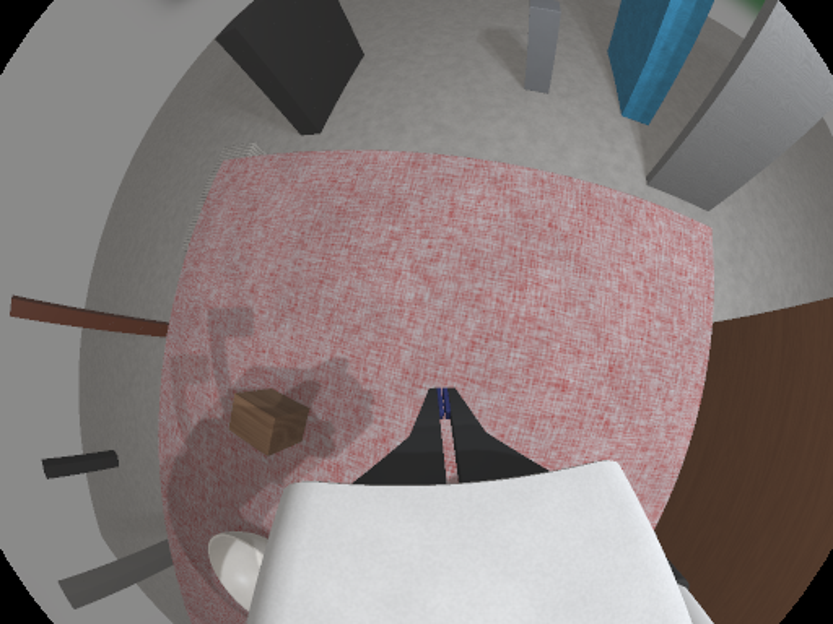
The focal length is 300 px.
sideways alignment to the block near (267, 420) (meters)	left 0.123
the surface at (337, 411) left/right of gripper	left
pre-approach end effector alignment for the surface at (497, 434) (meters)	right 0.053; down 0.098
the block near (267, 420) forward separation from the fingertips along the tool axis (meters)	0.052
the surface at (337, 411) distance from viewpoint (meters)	0.242
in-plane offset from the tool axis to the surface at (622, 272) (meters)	right 0.164; up 0.021
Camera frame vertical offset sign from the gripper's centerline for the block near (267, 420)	down
